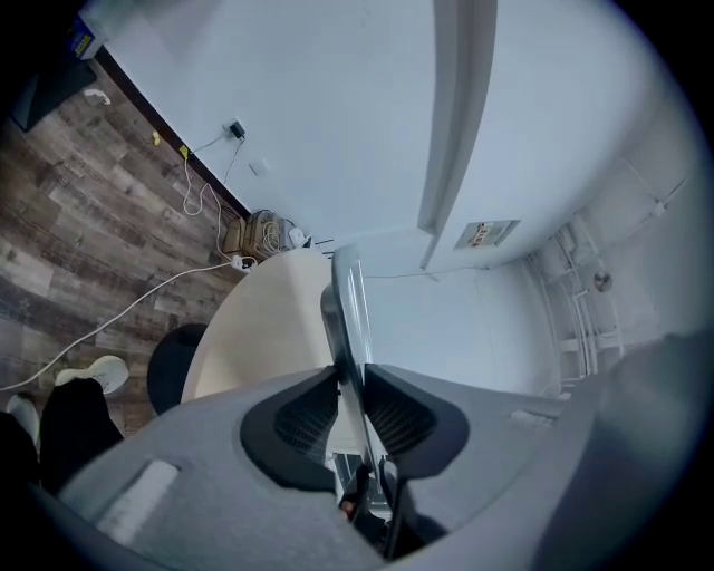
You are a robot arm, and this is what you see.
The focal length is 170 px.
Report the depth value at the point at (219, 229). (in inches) 34.8
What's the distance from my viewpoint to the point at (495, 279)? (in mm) 1780
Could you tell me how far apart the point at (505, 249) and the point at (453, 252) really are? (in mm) 720
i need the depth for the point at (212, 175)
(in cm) 72.4
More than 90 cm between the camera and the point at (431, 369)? yes
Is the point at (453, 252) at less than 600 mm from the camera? no
